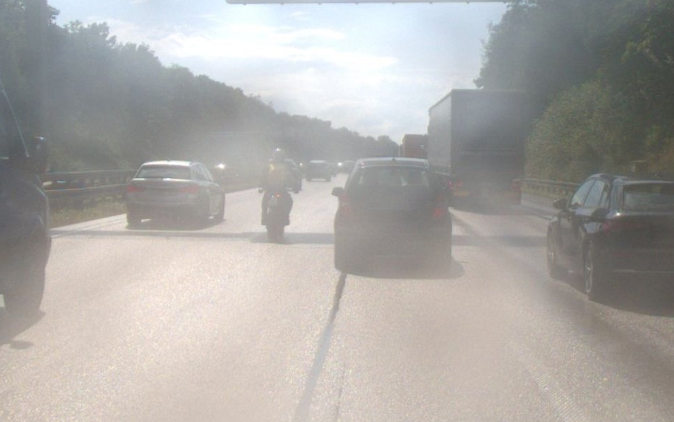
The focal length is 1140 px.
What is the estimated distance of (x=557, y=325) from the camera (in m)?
11.1

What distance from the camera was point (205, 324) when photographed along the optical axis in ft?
36.3

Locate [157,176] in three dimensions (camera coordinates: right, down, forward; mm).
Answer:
(-4033, -753, 26020)

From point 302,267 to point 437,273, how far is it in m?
2.00

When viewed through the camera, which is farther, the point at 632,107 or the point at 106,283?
the point at 632,107

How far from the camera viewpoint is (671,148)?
51364mm

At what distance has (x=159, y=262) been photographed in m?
17.8

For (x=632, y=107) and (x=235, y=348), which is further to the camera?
(x=632, y=107)

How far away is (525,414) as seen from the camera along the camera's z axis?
7.07m

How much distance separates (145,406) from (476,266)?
1019 centimetres

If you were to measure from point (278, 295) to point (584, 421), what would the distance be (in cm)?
700

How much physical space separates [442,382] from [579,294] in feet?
19.0

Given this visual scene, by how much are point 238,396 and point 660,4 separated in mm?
38241

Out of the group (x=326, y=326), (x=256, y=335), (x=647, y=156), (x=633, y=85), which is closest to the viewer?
(x=256, y=335)

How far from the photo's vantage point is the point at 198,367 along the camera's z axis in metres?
8.61

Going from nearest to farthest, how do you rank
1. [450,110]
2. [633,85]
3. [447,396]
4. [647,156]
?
[447,396], [450,110], [647,156], [633,85]

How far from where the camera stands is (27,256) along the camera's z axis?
11101 mm

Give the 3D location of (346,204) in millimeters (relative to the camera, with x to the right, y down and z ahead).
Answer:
(140, -88, 16312)

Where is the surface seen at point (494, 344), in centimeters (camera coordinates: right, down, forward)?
(136, 110, 981)

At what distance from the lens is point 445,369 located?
28.6 feet

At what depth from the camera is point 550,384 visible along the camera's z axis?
7980mm

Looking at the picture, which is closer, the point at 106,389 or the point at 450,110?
the point at 106,389

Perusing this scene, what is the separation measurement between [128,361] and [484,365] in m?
2.70
